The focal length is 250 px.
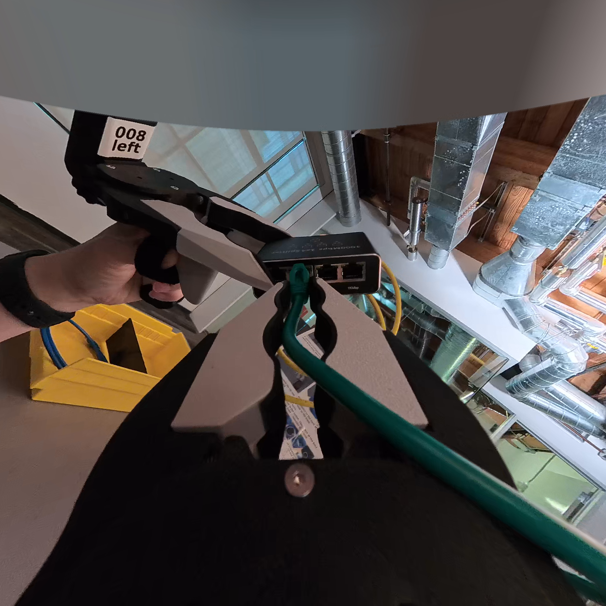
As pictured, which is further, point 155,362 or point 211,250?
point 155,362

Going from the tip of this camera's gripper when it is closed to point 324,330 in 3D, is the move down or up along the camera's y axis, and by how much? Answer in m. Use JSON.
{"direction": "down", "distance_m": 0.023}

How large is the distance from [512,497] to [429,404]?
0.076ft

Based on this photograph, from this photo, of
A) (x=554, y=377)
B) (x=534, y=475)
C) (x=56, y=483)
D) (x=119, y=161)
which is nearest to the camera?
(x=119, y=161)

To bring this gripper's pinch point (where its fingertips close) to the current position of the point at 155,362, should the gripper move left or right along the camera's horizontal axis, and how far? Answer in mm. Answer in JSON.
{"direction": "left", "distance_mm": 390}

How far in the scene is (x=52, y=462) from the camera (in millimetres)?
333

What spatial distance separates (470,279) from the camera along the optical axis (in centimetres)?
290.3

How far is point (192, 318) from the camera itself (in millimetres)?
3740

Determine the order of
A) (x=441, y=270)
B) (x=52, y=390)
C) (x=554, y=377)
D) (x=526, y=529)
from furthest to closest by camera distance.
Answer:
(x=441, y=270) → (x=554, y=377) → (x=52, y=390) → (x=526, y=529)

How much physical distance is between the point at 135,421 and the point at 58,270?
0.201 meters

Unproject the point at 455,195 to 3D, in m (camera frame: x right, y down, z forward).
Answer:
(1.244, -0.877, 2.068)

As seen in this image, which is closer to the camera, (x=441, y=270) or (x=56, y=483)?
(x=56, y=483)

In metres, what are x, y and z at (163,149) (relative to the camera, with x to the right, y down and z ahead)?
(-1.379, -1.516, 2.505)

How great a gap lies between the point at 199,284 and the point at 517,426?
6.511 m

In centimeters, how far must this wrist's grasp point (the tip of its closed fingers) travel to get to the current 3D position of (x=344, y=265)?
3.0

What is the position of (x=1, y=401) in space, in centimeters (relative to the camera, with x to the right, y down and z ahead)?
(-39.8, 12.9, 33.6)

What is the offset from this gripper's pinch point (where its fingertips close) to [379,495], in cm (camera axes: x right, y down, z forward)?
(1.6, 4.8, -10.6)

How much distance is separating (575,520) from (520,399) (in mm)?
1320

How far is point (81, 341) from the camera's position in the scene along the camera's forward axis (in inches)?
20.64

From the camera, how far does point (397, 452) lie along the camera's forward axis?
0.060 m

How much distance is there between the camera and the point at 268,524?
4.5 cm

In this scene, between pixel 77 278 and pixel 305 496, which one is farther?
pixel 77 278

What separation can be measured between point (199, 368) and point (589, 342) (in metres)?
3.217

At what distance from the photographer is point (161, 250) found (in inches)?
6.71

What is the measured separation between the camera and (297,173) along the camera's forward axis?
3576 millimetres

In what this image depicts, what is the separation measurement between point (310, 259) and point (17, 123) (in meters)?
2.934

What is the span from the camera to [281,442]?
1.779 feet
